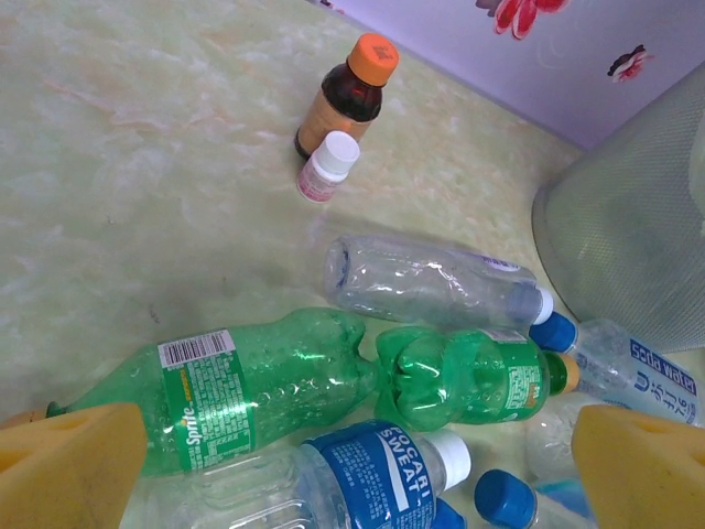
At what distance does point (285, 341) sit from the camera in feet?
0.68

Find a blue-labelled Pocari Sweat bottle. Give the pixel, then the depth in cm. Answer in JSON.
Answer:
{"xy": [375, 474], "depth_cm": 19.4}

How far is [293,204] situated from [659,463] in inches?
10.65

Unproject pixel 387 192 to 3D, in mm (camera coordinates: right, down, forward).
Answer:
(29, -60, 362)

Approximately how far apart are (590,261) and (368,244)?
0.22 meters

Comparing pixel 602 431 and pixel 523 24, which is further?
pixel 523 24

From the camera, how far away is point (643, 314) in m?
0.36

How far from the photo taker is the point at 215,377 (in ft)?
0.60

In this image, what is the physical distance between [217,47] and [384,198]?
0.585 ft

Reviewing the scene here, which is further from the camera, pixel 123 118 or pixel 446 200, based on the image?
pixel 446 200

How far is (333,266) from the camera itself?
0.906ft

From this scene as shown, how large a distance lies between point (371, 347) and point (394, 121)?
22.3 centimetres

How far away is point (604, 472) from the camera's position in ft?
0.27

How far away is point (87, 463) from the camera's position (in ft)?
0.25

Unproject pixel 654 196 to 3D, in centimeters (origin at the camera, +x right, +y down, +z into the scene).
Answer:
(22.9, -5.1, 32.5)

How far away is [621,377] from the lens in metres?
0.32

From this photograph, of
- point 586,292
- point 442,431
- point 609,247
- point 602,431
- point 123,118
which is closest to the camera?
point 602,431

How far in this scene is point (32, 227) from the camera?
22.7cm

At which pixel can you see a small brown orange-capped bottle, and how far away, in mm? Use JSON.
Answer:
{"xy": [347, 94], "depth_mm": 279}

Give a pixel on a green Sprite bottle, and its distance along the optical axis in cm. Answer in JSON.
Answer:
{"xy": [220, 386], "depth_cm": 18.2}
